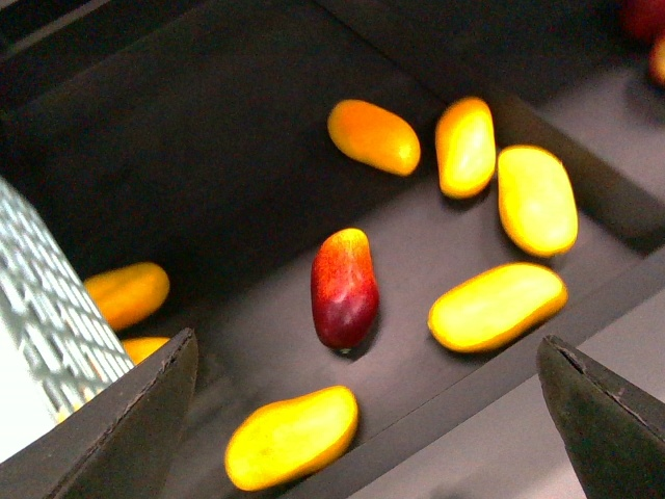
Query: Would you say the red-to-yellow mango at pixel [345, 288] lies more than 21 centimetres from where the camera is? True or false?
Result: True
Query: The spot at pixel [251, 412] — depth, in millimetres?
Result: Roughly 370 millimetres
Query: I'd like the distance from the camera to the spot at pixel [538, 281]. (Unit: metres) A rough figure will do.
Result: Roughly 0.34 metres
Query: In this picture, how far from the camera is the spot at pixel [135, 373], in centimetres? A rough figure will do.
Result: Roughly 8 centimetres
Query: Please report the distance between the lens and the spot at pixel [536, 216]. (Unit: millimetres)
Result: Roughly 362 millimetres
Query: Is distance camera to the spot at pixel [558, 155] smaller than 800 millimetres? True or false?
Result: True
